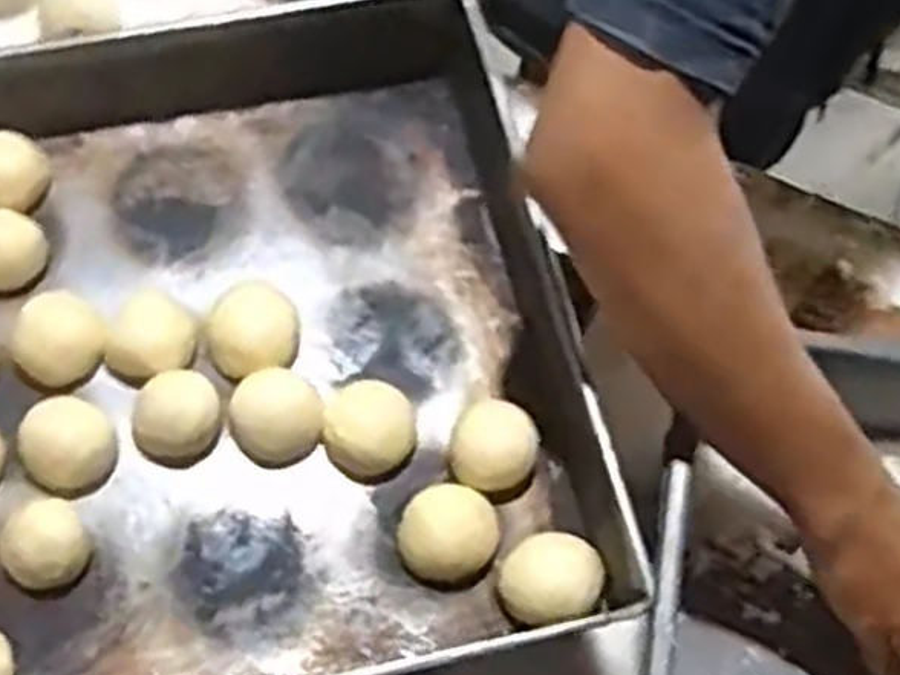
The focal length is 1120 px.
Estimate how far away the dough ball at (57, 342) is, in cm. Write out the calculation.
Edges: (55, 290), (55, 393)
Real span ≈ 6.2 cm
Apparent span = 393 − 290 = 103 px
Depth = focal length × real span / apparent span = 1120 × 6.2 / 103 = 67.4 cm
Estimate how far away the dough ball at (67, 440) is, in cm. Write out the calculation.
Edges: (66, 394), (66, 499)
Real span ≈ 6.1 cm
Apparent span = 499 − 394 = 105 px
Depth = focal length × real span / apparent span = 1120 × 6.1 / 105 = 65.1 cm
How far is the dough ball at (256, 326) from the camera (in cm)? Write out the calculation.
Edges: (242, 282), (242, 380)
Real span ≈ 6.0 cm
Apparent span = 380 − 282 = 98 px
Depth = focal length × real span / apparent span = 1120 × 6.0 / 98 = 68.6 cm
